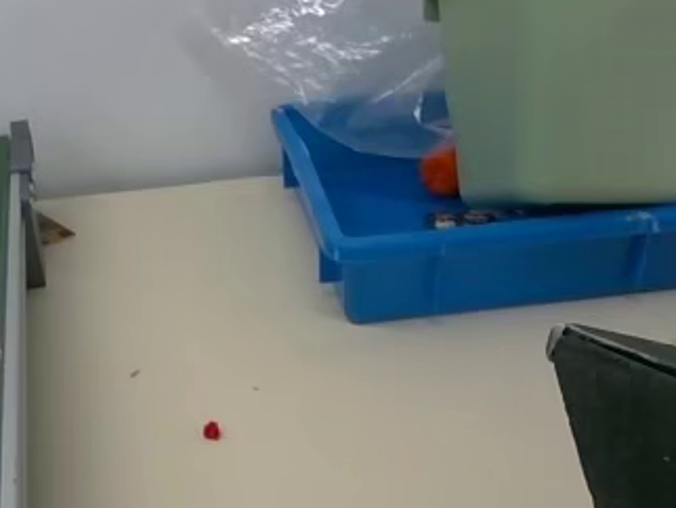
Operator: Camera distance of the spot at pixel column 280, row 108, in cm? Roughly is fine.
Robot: 64 cm.
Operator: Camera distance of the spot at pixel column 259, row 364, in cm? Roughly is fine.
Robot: 46 cm.
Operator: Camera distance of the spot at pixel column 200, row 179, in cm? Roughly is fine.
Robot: 67 cm.
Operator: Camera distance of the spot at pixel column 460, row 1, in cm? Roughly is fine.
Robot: 52 cm.
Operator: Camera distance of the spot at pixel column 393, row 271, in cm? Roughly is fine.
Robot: 48 cm.
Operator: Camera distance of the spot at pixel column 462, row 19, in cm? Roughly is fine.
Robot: 52 cm.
